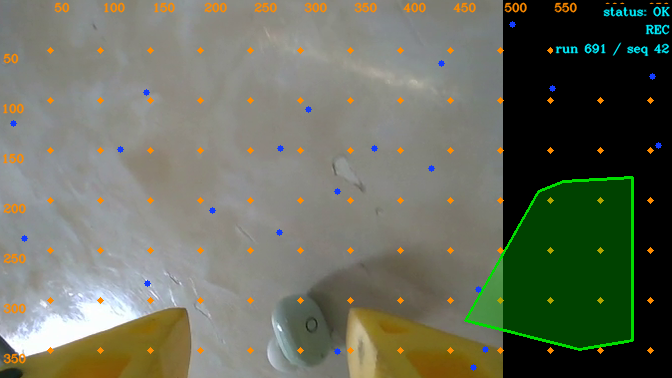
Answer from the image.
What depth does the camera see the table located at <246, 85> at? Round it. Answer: 12 centimetres.
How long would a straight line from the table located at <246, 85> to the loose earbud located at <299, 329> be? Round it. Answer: 8 centimetres.
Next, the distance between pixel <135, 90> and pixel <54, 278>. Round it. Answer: 12 centimetres.
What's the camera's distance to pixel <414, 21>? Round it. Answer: 9 centimetres.
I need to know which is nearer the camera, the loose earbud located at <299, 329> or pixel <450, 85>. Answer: Pixel <450, 85>.
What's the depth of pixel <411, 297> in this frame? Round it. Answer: 11 centimetres.
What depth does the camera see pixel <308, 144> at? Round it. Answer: 11 centimetres.
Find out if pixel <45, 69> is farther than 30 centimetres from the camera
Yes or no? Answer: No.
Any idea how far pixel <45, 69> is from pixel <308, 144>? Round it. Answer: 13 centimetres.
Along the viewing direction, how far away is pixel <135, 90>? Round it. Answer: 15 centimetres.
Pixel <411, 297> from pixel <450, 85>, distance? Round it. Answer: 6 centimetres.
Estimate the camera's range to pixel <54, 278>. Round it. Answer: 21 centimetres.
